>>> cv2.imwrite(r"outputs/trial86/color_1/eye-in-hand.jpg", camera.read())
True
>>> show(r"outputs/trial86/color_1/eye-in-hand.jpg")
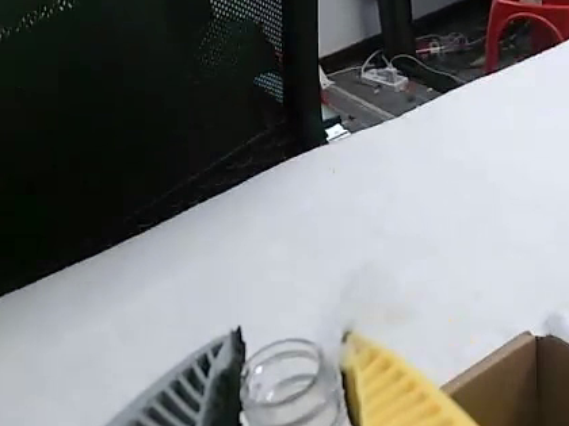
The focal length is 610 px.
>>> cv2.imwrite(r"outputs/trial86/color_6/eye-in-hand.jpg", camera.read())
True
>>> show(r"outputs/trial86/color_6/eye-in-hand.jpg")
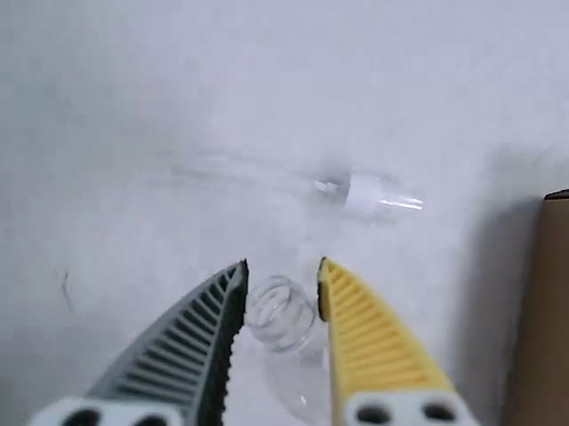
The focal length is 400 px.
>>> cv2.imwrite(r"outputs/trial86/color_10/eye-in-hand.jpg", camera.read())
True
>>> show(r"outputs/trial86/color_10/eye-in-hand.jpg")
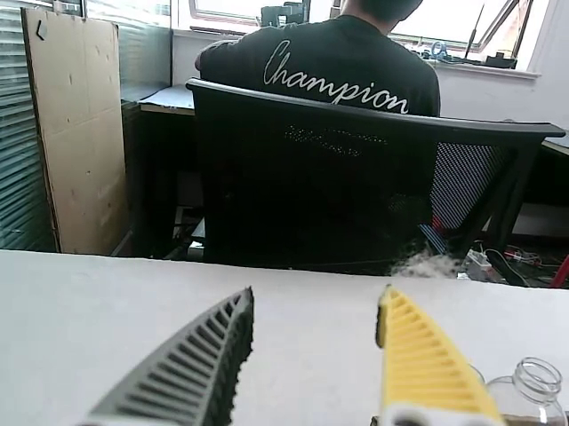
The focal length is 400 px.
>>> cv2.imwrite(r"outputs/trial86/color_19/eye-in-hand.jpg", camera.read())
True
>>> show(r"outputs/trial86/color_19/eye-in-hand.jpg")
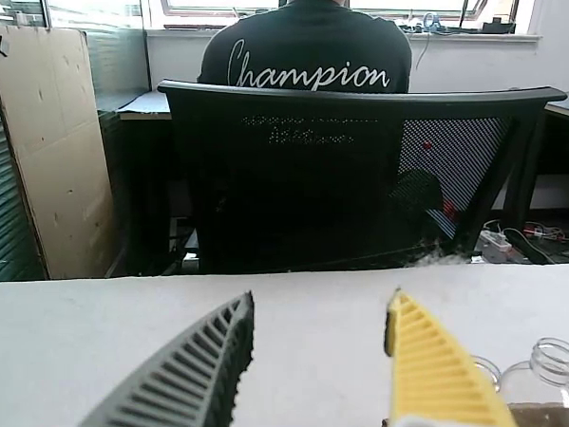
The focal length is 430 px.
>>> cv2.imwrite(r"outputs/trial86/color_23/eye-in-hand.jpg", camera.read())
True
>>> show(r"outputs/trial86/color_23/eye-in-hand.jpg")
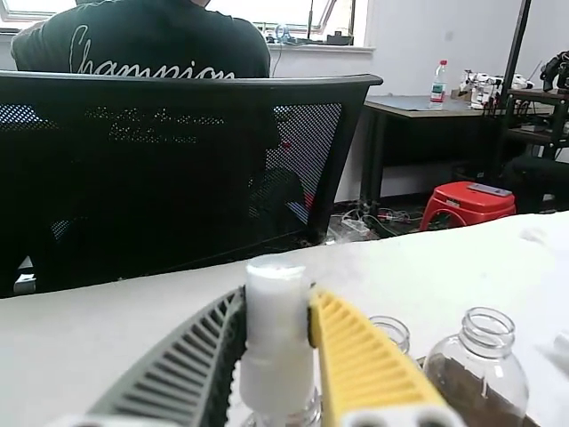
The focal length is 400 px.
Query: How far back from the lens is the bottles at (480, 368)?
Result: 162 millimetres
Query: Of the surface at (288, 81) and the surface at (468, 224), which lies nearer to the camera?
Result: the surface at (288, 81)
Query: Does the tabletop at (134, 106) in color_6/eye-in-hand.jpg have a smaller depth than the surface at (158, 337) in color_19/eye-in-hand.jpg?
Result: yes
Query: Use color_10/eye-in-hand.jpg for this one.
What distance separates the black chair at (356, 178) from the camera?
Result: 550 millimetres
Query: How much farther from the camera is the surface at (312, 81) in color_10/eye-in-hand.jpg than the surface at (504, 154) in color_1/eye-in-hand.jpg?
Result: 362 millimetres
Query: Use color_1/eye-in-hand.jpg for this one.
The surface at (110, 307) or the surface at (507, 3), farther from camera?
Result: the surface at (507, 3)
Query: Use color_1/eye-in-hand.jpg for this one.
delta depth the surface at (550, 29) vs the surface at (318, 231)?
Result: 1096 millimetres
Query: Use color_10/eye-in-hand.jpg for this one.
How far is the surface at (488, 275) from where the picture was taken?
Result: 1934 millimetres
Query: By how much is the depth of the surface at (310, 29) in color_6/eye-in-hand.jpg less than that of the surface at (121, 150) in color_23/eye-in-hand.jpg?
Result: 220 millimetres
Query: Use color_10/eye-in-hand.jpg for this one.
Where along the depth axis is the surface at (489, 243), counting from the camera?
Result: 2145 millimetres
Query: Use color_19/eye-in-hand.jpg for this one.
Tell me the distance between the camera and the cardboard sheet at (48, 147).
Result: 980 millimetres
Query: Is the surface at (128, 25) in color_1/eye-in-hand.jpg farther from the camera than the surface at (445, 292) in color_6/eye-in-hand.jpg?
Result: yes
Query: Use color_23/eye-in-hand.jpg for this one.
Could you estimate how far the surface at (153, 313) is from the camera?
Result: 336 millimetres
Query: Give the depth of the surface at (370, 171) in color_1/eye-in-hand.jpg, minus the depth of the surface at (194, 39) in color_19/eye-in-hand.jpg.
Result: -1439 millimetres
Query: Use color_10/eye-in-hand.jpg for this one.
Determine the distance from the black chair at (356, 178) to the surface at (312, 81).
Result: 264 millimetres
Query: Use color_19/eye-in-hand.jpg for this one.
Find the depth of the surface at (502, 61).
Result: 1973 millimetres
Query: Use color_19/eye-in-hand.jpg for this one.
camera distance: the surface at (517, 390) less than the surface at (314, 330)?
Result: yes
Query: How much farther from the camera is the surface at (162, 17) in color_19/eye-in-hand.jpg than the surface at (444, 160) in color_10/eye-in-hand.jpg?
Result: 1488 millimetres
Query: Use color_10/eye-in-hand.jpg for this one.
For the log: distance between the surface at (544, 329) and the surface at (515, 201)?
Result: 1809 millimetres
